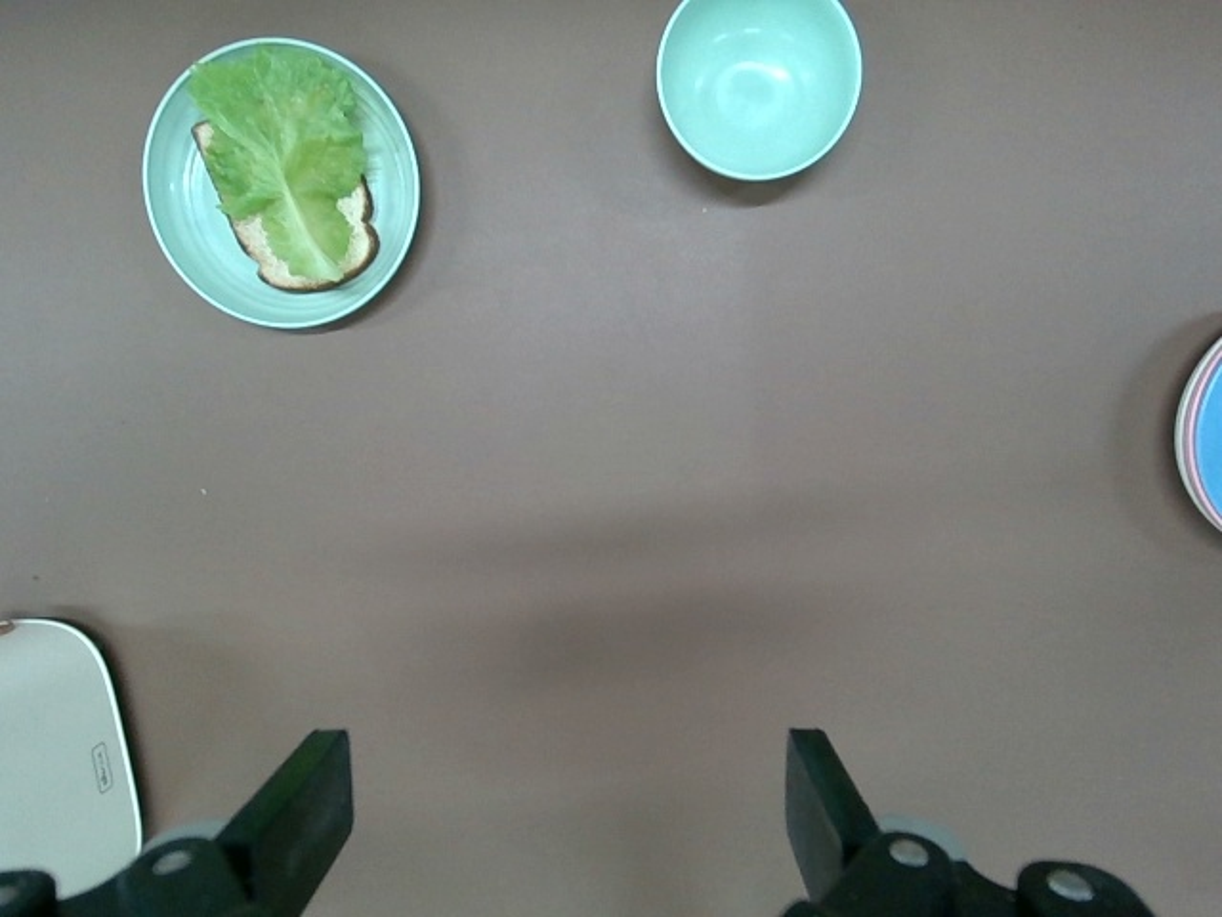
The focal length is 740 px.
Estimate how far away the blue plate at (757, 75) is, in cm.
49.9
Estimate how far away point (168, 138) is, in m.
0.529
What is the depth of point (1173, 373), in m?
0.555
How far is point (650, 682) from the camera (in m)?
0.596
